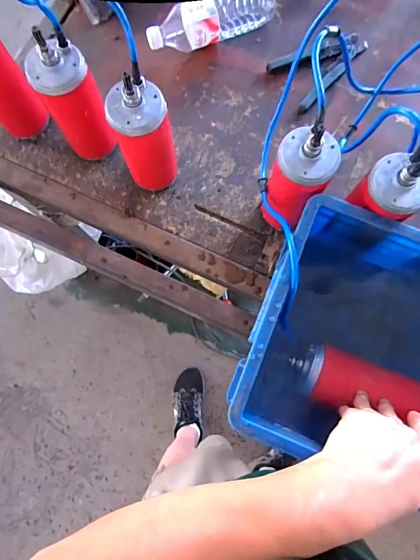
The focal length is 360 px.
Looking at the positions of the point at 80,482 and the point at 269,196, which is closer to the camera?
the point at 269,196

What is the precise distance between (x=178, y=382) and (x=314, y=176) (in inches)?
38.51

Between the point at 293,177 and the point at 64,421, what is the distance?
1210 mm

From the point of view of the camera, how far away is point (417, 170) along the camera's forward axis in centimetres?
39.2

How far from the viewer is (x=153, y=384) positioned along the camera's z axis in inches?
50.43

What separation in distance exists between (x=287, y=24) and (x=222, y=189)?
13.39 inches

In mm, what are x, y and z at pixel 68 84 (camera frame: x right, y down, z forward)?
(-180, -249, 456)

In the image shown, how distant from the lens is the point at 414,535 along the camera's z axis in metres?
1.195

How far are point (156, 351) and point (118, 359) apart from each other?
5.40 inches

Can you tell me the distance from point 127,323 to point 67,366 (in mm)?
252

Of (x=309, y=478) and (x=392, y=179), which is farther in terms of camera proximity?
(x=392, y=179)

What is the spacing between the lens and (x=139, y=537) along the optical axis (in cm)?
25.9

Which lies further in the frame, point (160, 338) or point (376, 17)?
point (160, 338)

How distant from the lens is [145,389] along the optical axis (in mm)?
1276

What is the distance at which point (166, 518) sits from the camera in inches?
10.77

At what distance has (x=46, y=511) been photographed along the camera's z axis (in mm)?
1220

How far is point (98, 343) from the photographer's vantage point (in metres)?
1.286

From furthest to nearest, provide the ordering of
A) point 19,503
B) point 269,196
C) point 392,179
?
point 19,503
point 269,196
point 392,179

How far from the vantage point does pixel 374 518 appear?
0.296m

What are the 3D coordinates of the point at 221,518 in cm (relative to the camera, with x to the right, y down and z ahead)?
(0.9, 18.6, 27.9)

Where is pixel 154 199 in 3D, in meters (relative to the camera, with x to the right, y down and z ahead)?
(-0.092, -0.134, 0.594)

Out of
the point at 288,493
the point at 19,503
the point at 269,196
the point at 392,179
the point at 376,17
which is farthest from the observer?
the point at 19,503

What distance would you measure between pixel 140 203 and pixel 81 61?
0.211 meters
